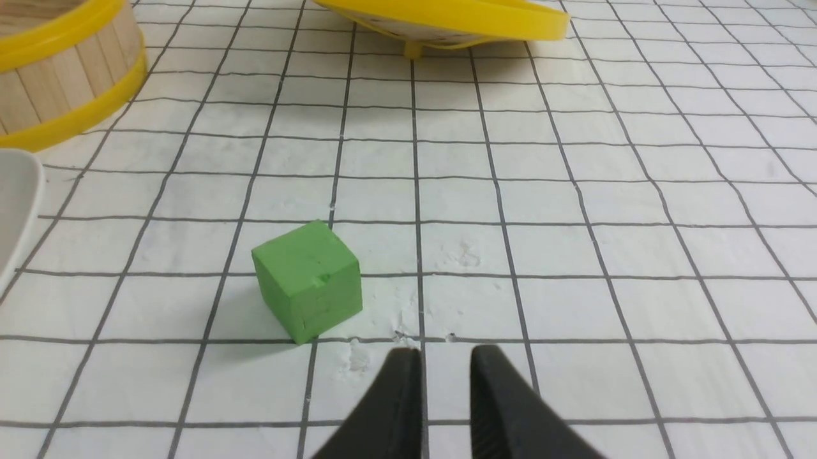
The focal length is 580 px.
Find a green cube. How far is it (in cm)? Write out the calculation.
Location: (307, 266)
Edges: (288, 232), (333, 326)
Size in pixels = sqrt((333 - 288)^2 + (326 - 232)^2) = 104 px
Actual size ≈ 4.7 cm
Distance from the camera = focal length * actual size / size in pixels = 580 * 4.7 / 104 = 26.2 cm
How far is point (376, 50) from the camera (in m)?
0.46
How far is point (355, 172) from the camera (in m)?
0.35
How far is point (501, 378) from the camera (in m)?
0.10
